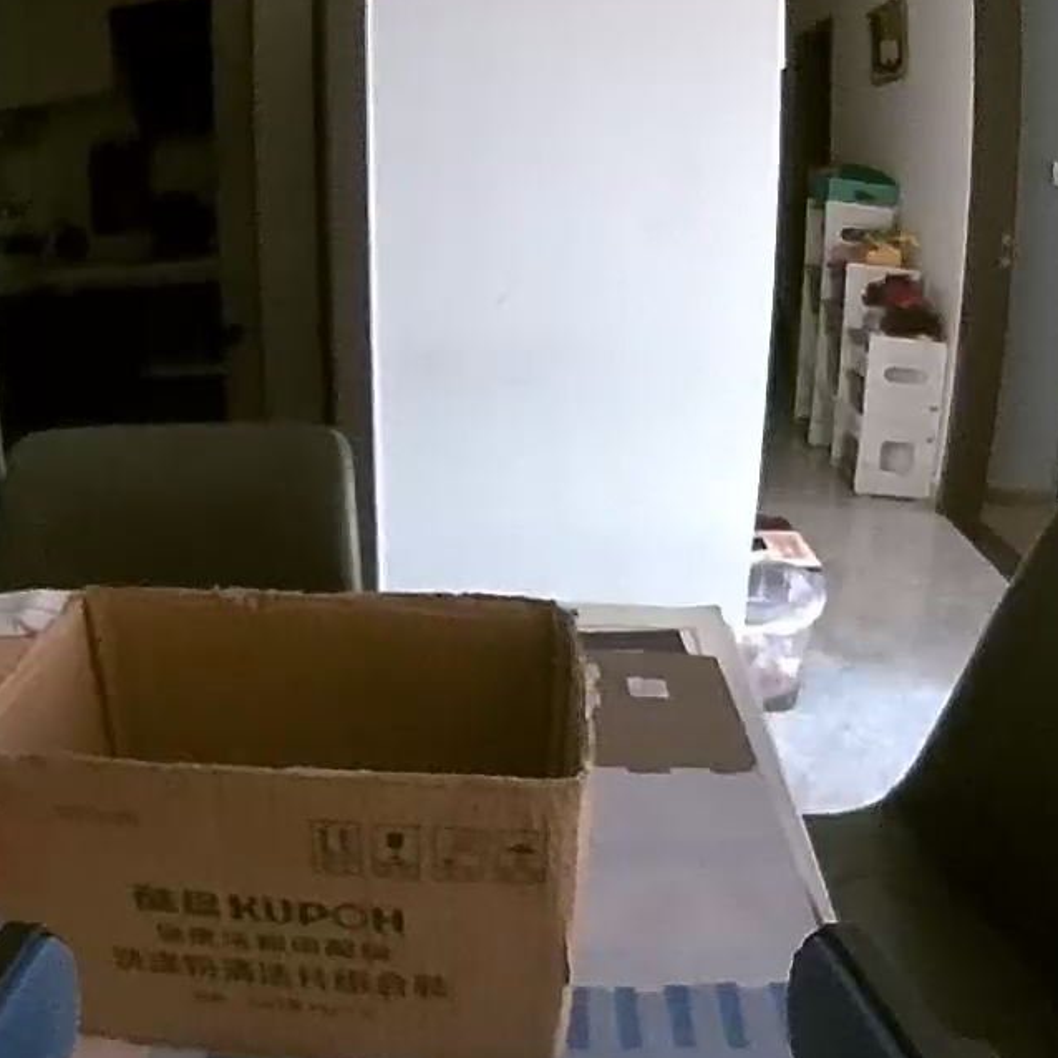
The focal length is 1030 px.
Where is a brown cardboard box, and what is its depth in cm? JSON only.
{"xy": [294, 821], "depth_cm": 34.1}
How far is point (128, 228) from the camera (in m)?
1.67
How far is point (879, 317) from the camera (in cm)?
337.7
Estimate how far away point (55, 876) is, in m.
0.36
